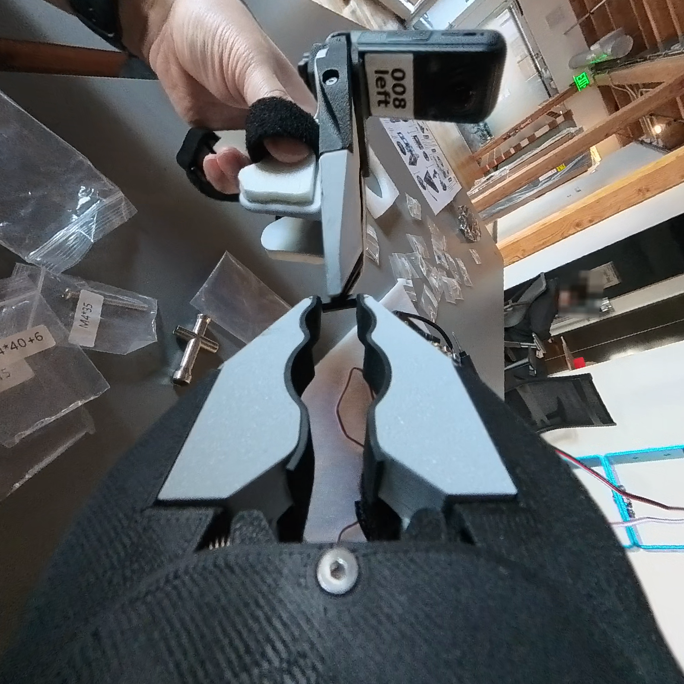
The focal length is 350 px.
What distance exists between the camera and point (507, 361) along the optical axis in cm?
339.2

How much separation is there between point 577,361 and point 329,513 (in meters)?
4.13

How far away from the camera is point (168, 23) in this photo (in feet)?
0.59

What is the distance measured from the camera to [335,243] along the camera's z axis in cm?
14.6

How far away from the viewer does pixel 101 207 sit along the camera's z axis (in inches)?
7.44

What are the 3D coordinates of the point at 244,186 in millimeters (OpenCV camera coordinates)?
(-47, -75, 163)

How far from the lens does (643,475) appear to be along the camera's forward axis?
2.27m

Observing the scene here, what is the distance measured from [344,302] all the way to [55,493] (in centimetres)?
14.0

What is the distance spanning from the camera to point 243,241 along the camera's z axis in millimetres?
272

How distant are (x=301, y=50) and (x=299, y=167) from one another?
1.598 ft

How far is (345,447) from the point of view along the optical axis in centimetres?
27.2

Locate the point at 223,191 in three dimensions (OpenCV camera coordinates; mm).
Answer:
(-75, -97, 217)

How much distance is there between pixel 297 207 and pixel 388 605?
15.0cm

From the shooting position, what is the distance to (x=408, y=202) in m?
0.59

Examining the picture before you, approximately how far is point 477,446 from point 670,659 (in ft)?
0.12

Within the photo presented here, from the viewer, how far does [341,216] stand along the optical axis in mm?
147

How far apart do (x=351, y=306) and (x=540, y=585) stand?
0.379 feet

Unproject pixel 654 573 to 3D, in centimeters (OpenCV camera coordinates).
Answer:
(164.9, 121.1, 188.4)
